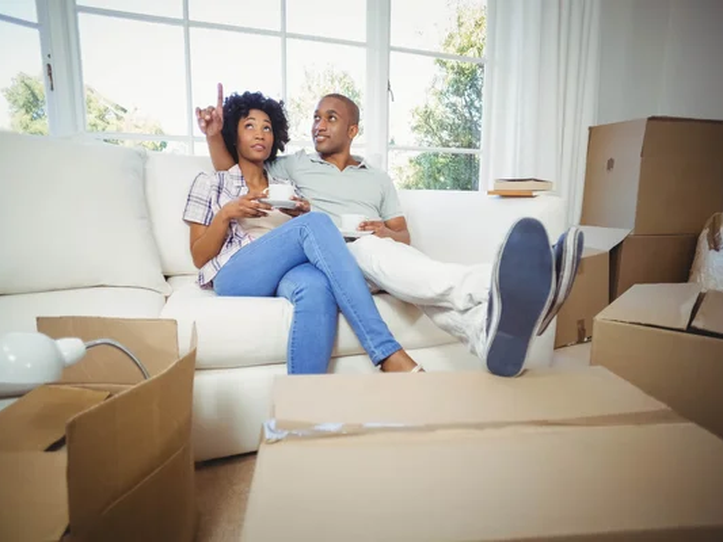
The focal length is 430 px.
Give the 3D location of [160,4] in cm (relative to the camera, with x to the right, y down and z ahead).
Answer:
(-86, -115, 183)

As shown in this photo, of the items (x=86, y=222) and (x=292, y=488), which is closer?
(x=292, y=488)

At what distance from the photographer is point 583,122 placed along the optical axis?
2.25 meters

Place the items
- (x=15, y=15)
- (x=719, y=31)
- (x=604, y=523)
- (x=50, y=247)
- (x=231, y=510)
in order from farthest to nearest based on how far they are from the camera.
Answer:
(x=719, y=31), (x=15, y=15), (x=50, y=247), (x=231, y=510), (x=604, y=523)

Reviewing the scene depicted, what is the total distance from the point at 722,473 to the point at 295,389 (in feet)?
1.38

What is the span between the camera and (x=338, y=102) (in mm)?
1534

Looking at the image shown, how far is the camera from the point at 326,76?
6.94ft

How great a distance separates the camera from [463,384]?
0.56m

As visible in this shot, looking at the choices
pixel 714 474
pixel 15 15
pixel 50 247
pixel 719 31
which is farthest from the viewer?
pixel 719 31

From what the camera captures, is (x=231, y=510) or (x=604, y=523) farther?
(x=231, y=510)

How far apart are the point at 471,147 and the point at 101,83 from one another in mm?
1842

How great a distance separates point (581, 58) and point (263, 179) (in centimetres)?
181

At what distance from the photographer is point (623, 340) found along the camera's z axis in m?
0.81

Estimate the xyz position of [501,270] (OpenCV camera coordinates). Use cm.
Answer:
(22, 0, 68)

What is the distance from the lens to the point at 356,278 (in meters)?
1.03

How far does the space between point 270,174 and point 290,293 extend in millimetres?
622

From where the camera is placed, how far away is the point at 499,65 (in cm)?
225

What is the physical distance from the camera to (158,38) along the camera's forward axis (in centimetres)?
185

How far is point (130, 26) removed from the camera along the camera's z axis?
5.93ft

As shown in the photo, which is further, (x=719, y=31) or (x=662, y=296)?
(x=719, y=31)

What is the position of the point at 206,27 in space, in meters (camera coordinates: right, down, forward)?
(-0.69, -1.08, 1.90)

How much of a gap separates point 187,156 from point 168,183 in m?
0.14

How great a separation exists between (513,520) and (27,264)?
117 centimetres
